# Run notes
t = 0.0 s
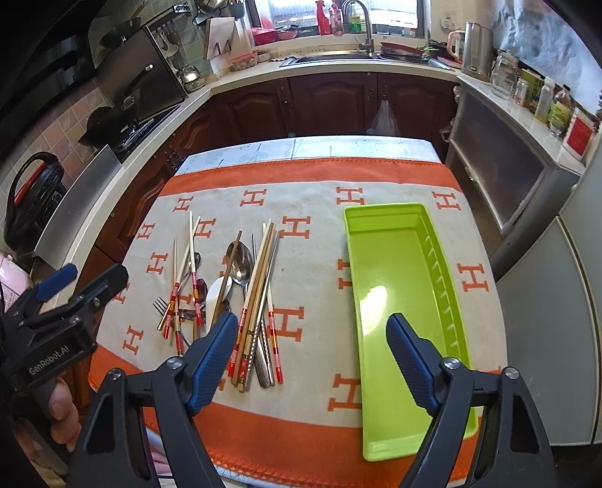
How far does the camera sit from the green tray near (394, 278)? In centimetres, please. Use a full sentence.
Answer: From the viewpoint of this photo, the green tray near (394, 278) is 28.9 cm away.
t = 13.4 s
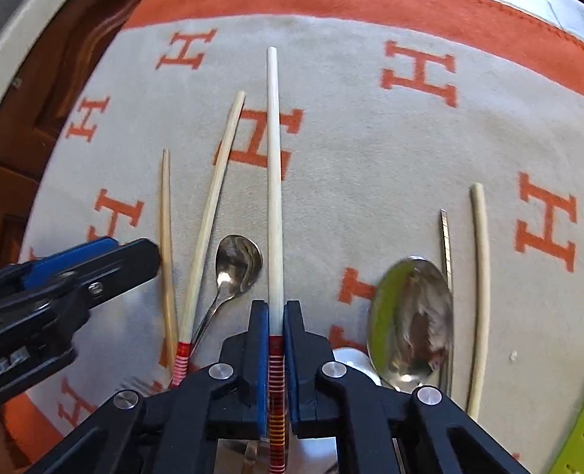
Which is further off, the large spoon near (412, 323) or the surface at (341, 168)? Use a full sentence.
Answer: Between the large spoon near (412, 323) and the surface at (341, 168), the greater distance from the camera belongs to the surface at (341, 168).
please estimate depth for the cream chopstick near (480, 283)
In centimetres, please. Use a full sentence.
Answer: From the viewpoint of this photo, the cream chopstick near (480, 283) is 13.0 cm away.
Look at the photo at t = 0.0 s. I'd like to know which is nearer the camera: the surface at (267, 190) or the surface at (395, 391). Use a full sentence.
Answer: In the comparison between the surface at (267, 190) and the surface at (395, 391), the closer to the camera is the surface at (395, 391).
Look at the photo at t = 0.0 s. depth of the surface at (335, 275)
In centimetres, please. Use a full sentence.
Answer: From where the picture was taken, the surface at (335, 275) is about 30.7 cm away.
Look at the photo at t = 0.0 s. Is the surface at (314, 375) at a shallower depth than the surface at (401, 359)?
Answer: Nope
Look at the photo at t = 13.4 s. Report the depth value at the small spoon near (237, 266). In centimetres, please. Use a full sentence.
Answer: Looking through the camera, the small spoon near (237, 266) is about 15.2 cm away.
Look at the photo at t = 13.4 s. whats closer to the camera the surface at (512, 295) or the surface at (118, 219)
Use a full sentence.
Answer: Comparing the surface at (512, 295) and the surface at (118, 219), the smaller distance from the camera belongs to the surface at (512, 295).
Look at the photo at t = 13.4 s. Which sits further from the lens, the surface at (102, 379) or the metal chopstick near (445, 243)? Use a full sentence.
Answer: Seen from the camera, of the metal chopstick near (445, 243) and the surface at (102, 379) the further one is the surface at (102, 379).
